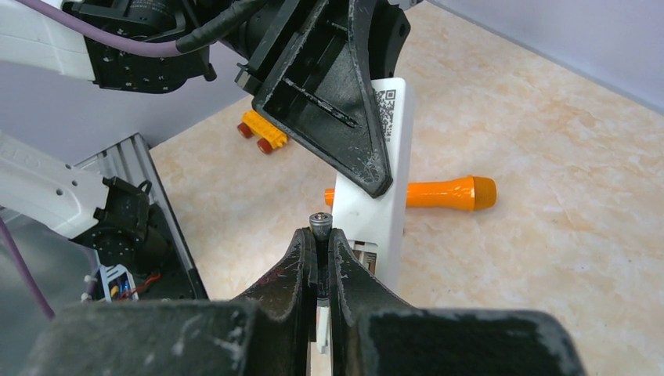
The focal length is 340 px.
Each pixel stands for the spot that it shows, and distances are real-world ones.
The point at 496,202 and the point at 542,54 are 0.375 m apart.
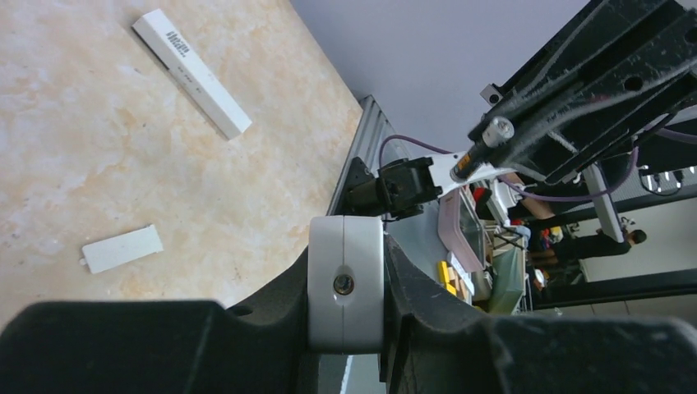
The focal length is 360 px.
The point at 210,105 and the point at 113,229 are 0.175 m apart.
